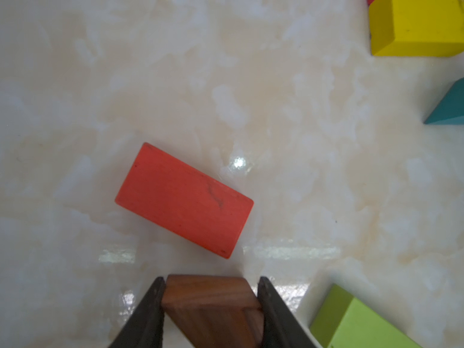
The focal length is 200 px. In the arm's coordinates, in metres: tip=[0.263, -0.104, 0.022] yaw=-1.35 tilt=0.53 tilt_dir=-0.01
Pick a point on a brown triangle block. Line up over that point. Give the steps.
Brown triangle block: at (210, 299)
Going straight down, the gripper lands at: (213, 289)
Gap right in the image ≈ -0.004 m
Gap up in the image ≈ 0.004 m
Image right, in the arm's axes = (cos(yaw), sin(yaw)) = (cos(-1.35), sin(-1.35)) = (0.219, -0.976)
Image up, in the arm's axes = (-sin(yaw), cos(yaw)) = (0.976, 0.219)
Move = gap right * image right + gap up * image up = -0.004 * (0.219, -0.976) + 0.004 * (0.976, 0.219) = (0.003, 0.005) m
New position = tip + move = (0.263, -0.104) + (0.003, 0.005) = (0.266, -0.099) m
Length of the move = sqrt(0.003^2 + 0.005^2) = 0.006 m
Lined up to begin with (within 0.02 m)? 0.006 < 0.02, so yes
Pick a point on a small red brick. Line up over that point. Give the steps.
Small red brick: at (183, 199)
Going straight down, the gripper lands at: (213, 289)
Gap right in the image ≈ -0.015 m
Gap up in the image ≈ 0.040 m
Image right, in the arm's axes = (cos(yaw), sin(yaw)) = (cos(-1.35), sin(-1.35)) = (0.219, -0.976)
Image up, in the arm's axes = (-sin(yaw), cos(yaw)) = (0.976, 0.219)
Move = gap right * image right + gap up * image up = -0.015 * (0.219, -0.976) + 0.040 * (0.976, 0.219) = (0.036, 0.023) m
New position = tip + move = (0.263, -0.104) + (0.036, 0.023) = (0.299, -0.081) m
Length of the move = sqrt(0.036^2 + 0.023^2) = 0.043 m
Lined up to begin with (within 0.02 m)? 0.043 >= 0.02, so no
